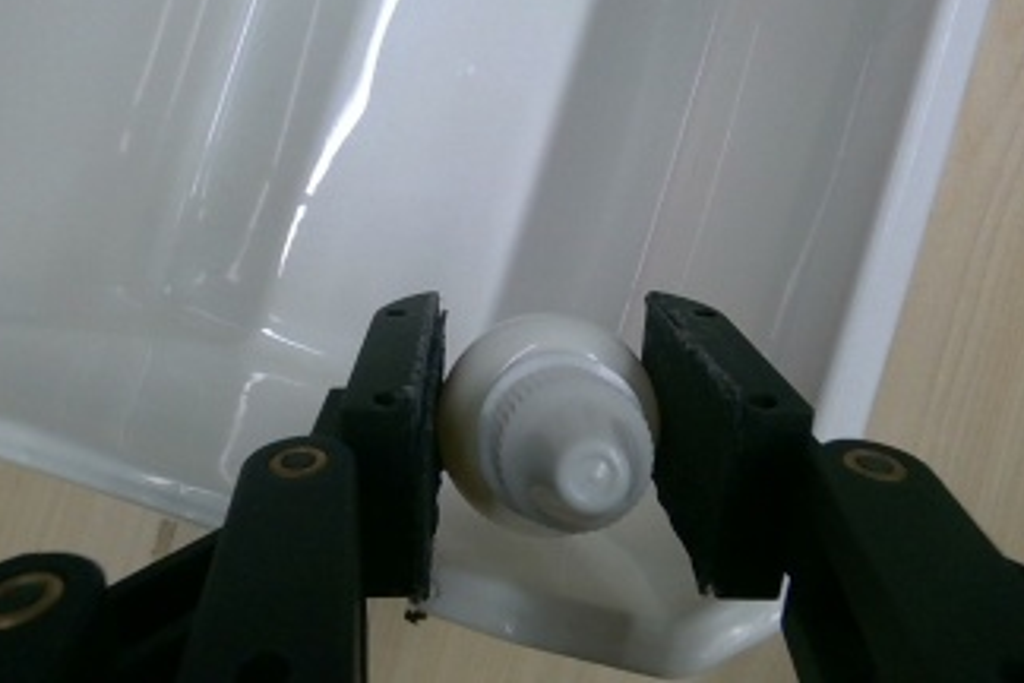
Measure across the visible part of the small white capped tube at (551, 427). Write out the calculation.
Physical size ≈ 3.1 cm
Opposite edges: (551, 314), (551, 535)
Apparent size = 535 - 314 = 221 px
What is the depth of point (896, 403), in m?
0.222
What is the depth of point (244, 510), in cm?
6.3
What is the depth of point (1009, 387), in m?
0.222
